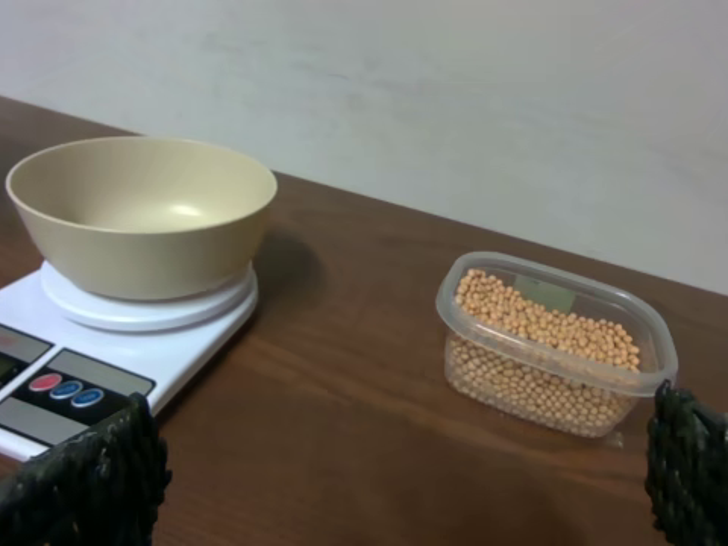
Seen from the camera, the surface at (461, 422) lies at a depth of 0.331 m.
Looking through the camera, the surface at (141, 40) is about 0.641 m away.
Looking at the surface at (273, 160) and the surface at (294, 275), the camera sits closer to the surface at (294, 275).
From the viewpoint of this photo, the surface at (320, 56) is 0.579 m away.
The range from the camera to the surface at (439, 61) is 0.540 m.
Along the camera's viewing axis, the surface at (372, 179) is 0.632 m out.
